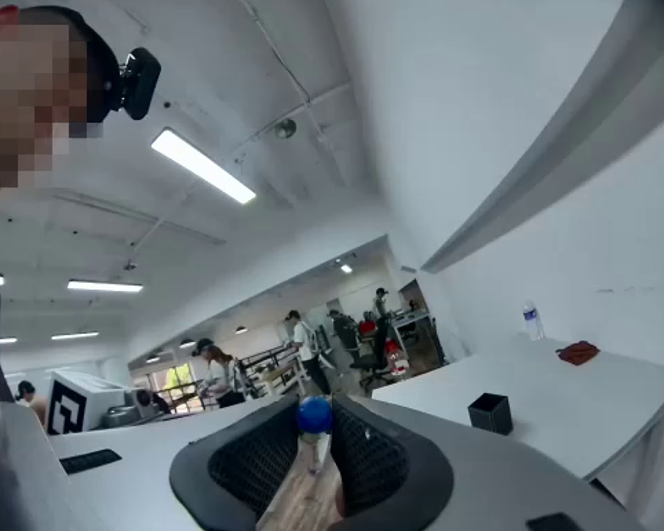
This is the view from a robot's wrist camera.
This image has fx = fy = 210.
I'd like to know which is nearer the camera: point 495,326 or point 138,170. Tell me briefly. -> Should be point 495,326.
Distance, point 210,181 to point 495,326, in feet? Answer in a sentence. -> That's roughly 8.8 feet.
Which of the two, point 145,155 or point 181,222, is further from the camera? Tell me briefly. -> Point 181,222.
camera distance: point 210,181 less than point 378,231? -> Yes.
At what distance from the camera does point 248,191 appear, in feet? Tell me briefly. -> Roughly 6.9 feet.
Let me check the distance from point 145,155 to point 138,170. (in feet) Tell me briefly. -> About 0.7 feet, straight-line.
